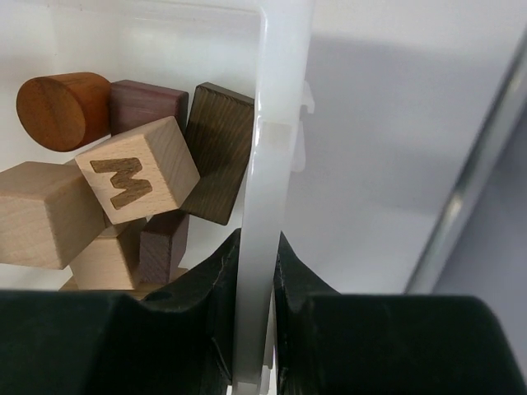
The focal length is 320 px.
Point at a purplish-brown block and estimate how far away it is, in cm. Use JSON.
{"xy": [148, 103], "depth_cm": 13.9}
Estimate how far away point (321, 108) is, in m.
0.180
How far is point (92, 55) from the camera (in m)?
0.150
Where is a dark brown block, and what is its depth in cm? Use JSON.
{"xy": [218, 152], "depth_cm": 15.0}
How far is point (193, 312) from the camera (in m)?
0.060
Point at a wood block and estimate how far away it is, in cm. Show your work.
Pixel: (136, 177)
Edges: (95, 194), (189, 153)
Span in the image = √((189 − 95)² + (194 − 153)²) = 103 px
Physical span ≈ 4.1 cm
Depth = focal length × physical span / span in the image = 320 × 4.1 / 103 = 12.7 cm
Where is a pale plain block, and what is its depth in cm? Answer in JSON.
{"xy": [37, 214], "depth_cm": 11.1}
